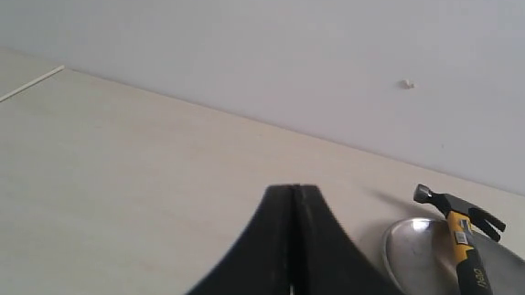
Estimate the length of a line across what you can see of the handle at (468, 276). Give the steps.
Actual span: about 2.8 cm
Edges: (458, 280), (485, 272)
Span in the image = sqrt((485 - 458)^2 + (280 - 272)^2) = 28 px
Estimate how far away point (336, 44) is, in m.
0.658
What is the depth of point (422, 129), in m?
0.699
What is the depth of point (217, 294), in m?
0.069
